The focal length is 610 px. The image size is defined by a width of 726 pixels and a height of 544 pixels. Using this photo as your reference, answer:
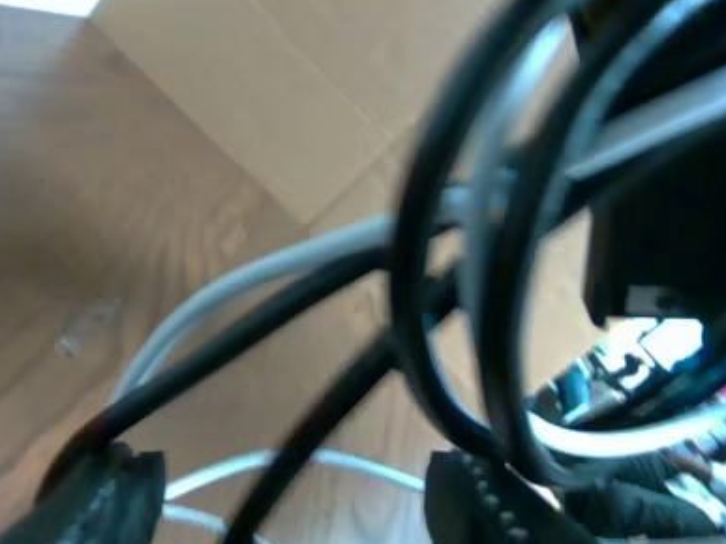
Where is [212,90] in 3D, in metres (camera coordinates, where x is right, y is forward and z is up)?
(-0.204, 0.804, 0.245)

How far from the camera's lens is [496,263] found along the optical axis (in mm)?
76

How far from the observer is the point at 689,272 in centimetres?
16.2

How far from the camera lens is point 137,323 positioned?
403 millimetres

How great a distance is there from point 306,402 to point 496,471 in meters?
0.443

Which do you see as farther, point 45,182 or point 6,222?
point 45,182

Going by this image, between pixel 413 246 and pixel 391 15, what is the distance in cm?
75.9

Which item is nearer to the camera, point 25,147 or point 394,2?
point 25,147

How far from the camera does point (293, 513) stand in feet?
1.300

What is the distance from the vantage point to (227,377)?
44.7 cm

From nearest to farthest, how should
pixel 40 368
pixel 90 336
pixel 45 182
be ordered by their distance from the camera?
pixel 40 368
pixel 90 336
pixel 45 182

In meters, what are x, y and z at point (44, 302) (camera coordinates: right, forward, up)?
(-0.189, 0.344, -0.018)

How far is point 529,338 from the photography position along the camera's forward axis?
0.900m

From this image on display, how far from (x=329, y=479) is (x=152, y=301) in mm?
186

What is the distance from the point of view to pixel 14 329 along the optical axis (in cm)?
31.1

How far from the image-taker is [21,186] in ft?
1.329

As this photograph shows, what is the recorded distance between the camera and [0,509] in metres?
0.239

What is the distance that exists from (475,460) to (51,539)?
0.058 meters

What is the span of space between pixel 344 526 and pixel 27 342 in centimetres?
24.7

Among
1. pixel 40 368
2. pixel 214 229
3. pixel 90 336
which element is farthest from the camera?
pixel 214 229

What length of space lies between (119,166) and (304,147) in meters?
0.323

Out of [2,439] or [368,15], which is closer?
[2,439]

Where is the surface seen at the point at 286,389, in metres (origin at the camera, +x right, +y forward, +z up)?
(-0.065, 0.503, -0.097)
